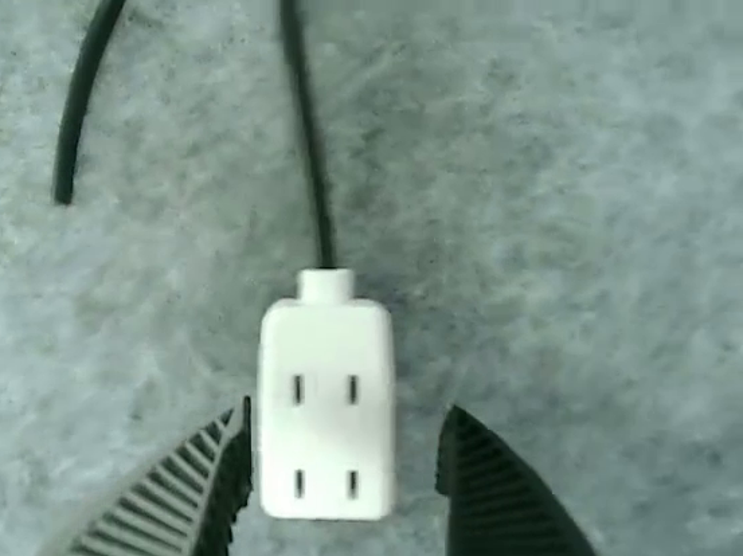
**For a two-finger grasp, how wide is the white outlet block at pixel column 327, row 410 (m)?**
approximately 0.028 metres

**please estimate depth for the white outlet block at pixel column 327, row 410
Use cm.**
approximately 12.3 centimetres

